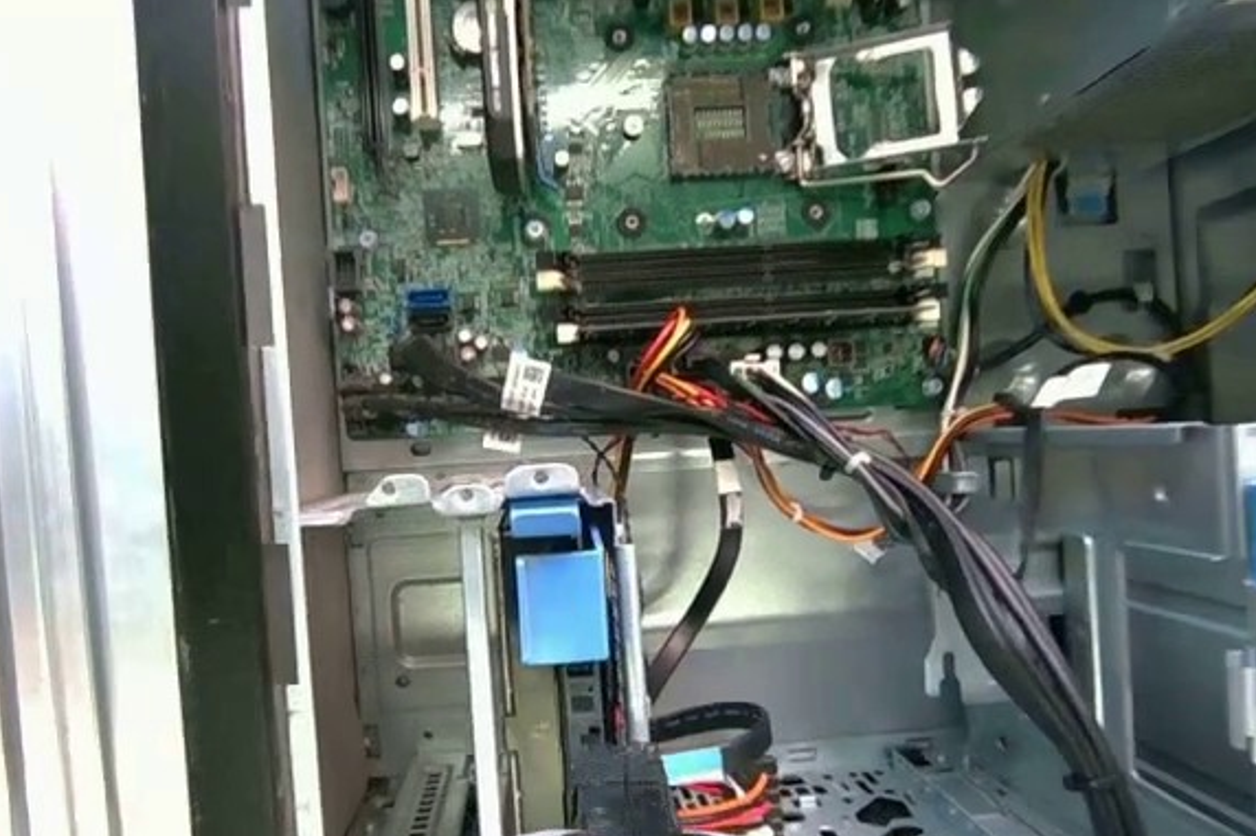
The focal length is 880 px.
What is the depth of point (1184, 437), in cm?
22.5
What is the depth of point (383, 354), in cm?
34.4
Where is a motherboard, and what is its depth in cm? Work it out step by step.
Position in the image: (598, 115)
Endpoints: (326, 161), (912, 161)
Span in pixels = 912 - 326 = 586 px
True span ≈ 23.2 cm
Distance from the camera = focal length * true span / span in pixels = 880 * 23.2 / 586 = 34.8 cm
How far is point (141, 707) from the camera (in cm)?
35.9
